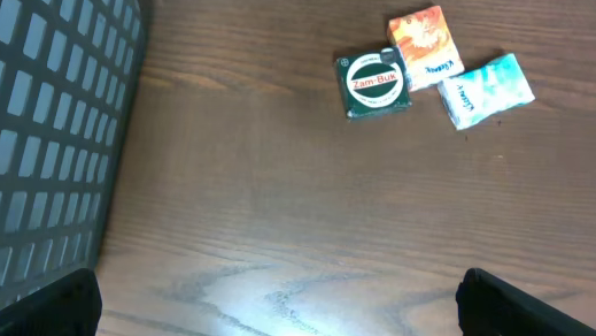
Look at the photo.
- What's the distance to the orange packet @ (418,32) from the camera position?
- 37.2cm
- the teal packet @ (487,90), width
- 4.4cm
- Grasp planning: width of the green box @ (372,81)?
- 6.6cm
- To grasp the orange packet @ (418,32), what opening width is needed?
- 5.0cm
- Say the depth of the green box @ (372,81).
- 37.1cm
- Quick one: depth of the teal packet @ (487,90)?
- 35.4cm
